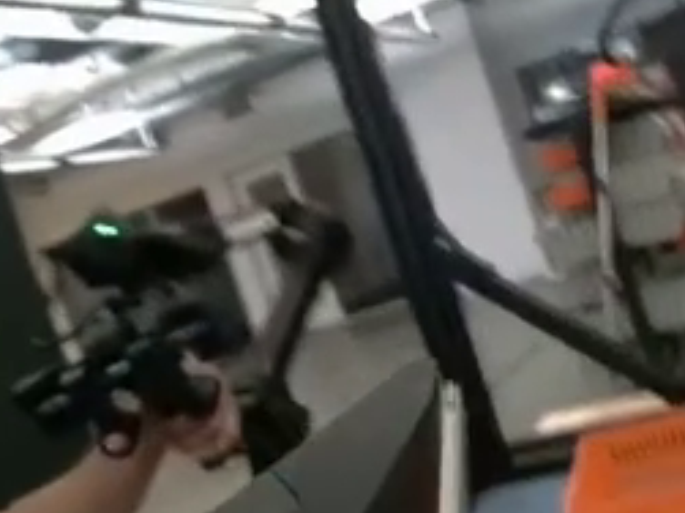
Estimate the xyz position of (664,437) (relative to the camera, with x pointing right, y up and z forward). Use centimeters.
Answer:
(25.2, -14.2, 66.2)

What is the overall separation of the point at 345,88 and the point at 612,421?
0.404 m

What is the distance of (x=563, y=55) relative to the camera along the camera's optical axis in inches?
171.22

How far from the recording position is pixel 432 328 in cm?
81.6

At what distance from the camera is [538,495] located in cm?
74.6

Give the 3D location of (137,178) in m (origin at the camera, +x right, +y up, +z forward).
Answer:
(-1.014, 0.399, 4.715)

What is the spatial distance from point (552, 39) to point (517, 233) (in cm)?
100.2

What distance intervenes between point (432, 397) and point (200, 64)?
15.288ft

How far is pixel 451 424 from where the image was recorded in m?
0.792

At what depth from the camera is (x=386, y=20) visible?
4.552 metres

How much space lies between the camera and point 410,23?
4.517m

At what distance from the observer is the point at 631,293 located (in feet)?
9.018

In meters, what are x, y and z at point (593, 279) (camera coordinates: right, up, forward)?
(0.809, -0.074, 2.757)

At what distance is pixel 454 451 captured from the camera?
30.68 inches

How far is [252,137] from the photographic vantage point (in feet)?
15.040
